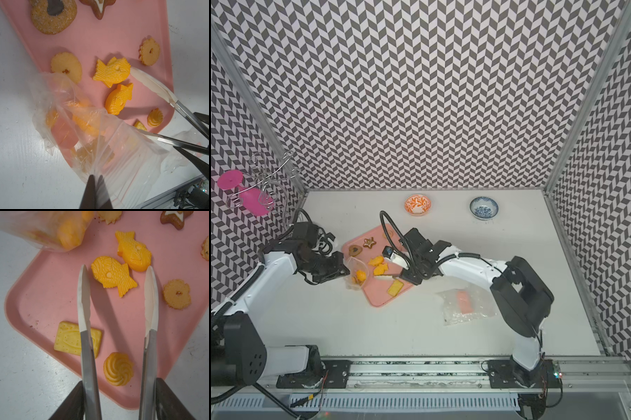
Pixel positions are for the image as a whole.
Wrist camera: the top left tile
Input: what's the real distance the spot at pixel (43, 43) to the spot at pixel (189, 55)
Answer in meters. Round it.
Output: 0.33m.
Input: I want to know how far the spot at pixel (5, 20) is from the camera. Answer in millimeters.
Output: 113mm.
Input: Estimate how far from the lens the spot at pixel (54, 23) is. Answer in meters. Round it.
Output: 0.13m.
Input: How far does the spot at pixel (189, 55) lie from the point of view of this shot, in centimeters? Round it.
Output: 31cm.
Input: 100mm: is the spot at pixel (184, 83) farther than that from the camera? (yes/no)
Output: Yes.
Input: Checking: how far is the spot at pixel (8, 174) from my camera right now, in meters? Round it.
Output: 0.14m.
